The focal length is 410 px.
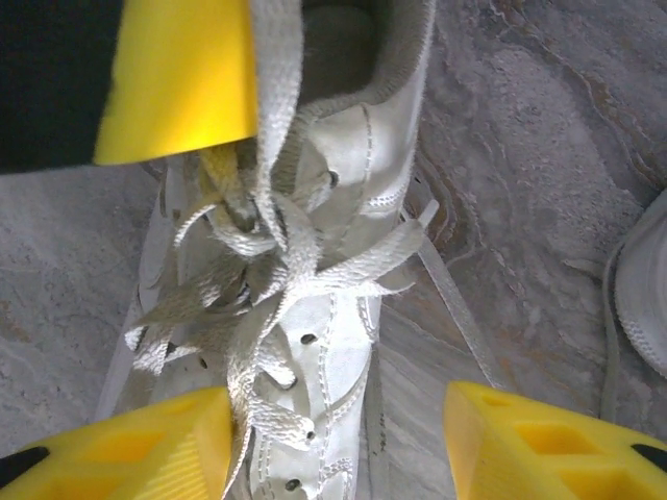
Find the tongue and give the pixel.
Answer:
(193, 381)

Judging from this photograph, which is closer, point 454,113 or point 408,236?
point 408,236

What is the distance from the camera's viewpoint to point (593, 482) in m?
0.059

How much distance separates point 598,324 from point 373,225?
160 mm

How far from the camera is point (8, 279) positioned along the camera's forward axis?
177mm

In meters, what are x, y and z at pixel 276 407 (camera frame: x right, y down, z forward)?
(-0.014, 0.037, 0.097)

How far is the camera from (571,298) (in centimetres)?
20.0

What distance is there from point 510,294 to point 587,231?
0.185 feet

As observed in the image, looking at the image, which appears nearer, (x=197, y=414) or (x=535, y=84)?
(x=197, y=414)

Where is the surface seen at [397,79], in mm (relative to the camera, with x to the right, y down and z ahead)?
(16, -44, 104)

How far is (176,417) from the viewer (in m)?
0.076

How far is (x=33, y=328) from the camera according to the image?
0.174 meters

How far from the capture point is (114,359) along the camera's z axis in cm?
17.2

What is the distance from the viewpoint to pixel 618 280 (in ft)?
0.639

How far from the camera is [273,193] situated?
0.079 m

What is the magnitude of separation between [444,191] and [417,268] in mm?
44

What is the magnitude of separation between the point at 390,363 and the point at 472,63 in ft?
0.561

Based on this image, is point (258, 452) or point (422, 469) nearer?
point (258, 452)
